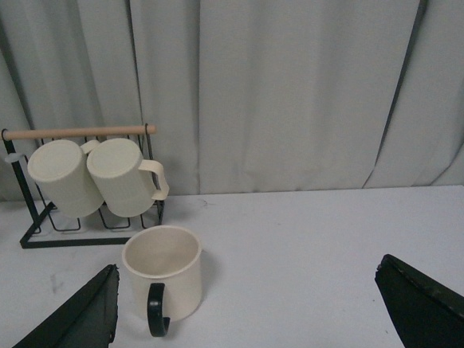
- How much lateral travel brings the tool tip in line with the cup at (162, 255)?
- 74 mm to the left
- How far back from the lens is the cup at (162, 255)?
- 437 mm
